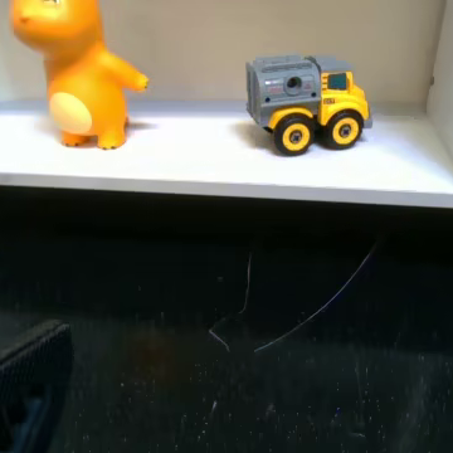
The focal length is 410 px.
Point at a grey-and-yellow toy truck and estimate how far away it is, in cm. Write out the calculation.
Pixel: (303, 93)
Endpoints: (304, 57), (312, 138)
Span in the image = sqrt((312 - 304)**2 + (138 - 57)**2) = 81 px
Physical span ~ 6.3 cm
Depth = focal length * physical span / span in the image = 410 * 6.3 / 81 = 31.9 cm
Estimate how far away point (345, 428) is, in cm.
23.5
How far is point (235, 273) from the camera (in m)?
0.355
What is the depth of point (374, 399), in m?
0.250
